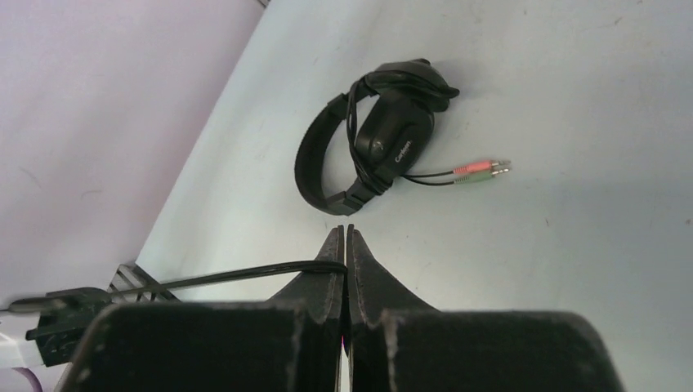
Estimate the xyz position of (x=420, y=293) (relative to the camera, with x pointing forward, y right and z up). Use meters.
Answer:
(0.299, 0.060, -0.083)

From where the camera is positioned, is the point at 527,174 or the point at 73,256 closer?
the point at 527,174

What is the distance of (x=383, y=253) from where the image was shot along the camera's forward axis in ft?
1.11

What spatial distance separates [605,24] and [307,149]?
318 mm

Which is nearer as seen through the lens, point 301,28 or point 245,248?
point 245,248

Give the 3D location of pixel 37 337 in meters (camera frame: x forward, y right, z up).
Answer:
(0.396, -0.355, -0.161)

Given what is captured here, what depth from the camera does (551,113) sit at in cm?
29.3

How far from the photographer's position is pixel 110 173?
72.1 cm

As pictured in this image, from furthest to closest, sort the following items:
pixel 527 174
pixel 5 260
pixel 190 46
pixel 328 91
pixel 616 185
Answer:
pixel 190 46, pixel 5 260, pixel 328 91, pixel 527 174, pixel 616 185

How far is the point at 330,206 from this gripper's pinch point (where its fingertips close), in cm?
21.0

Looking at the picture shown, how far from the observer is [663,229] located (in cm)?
21.6

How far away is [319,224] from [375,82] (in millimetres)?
170

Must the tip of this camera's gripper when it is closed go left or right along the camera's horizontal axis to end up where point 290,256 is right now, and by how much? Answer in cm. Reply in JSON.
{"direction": "left", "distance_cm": 6.9}

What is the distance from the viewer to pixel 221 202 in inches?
23.07

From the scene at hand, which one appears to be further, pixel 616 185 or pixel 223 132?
pixel 223 132

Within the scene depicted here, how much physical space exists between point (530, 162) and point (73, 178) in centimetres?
78.9

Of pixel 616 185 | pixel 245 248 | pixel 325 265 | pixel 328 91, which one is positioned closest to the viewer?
pixel 325 265

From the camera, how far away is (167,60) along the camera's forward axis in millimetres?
770

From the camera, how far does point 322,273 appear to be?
0.10 metres

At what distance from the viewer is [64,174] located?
66.8 centimetres

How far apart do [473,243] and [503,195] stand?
0.05 metres

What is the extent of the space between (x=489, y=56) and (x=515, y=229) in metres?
0.19

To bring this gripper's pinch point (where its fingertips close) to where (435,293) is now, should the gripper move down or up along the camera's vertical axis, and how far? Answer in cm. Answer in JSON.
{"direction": "down", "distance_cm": 6.4}

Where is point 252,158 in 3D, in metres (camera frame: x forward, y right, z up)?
(0.582, -0.159, 0.061)

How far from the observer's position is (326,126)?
0.45 meters

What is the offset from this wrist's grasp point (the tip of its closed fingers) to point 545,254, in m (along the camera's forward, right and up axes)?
(0.102, 0.142, -0.025)

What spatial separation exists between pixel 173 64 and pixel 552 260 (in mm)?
830
